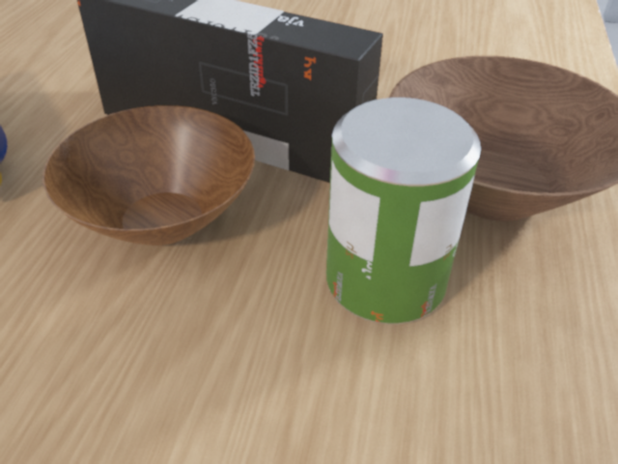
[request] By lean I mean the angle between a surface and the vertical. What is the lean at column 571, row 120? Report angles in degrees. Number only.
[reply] 38
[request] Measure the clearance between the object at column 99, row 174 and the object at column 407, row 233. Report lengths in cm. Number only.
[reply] 5
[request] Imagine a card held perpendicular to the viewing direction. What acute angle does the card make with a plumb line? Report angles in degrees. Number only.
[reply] 43
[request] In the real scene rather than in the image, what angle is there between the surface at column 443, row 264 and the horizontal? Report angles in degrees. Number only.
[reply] 90
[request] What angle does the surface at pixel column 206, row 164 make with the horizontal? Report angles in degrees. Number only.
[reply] 49
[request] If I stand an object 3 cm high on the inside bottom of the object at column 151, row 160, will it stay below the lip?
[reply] yes
